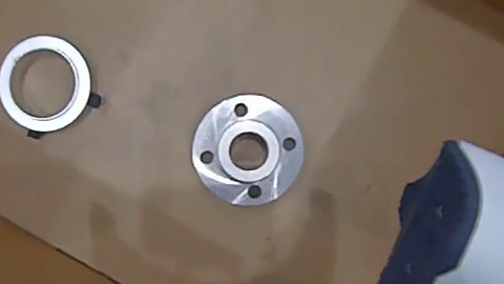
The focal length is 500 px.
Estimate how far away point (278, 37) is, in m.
0.263
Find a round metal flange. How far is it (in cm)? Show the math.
Pixel: (244, 116)
Opposite edges: (209, 111), (287, 189)
Span in the image = sqrt((287 - 209)^2 + (189 - 111)^2) = 110 px
Physical span ≈ 5.7 cm
Distance from the camera = focal length * physical span / span in the image = 500 * 5.7 / 110 = 25.9 cm
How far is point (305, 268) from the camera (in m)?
0.264
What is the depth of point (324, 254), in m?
0.263
